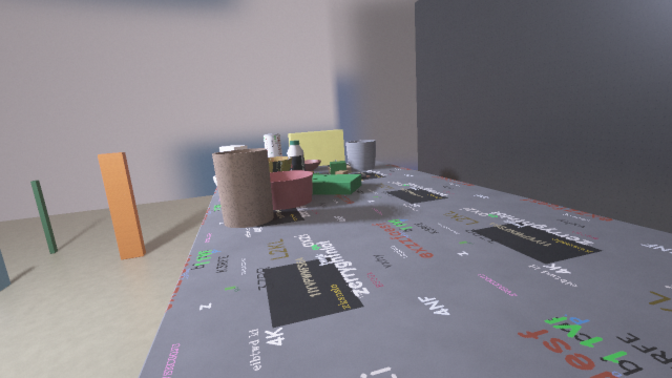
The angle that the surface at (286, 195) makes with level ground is 83 deg.
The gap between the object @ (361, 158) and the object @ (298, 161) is 140mm.
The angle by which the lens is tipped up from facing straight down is 78 deg.
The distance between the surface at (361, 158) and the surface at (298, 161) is 196mm.
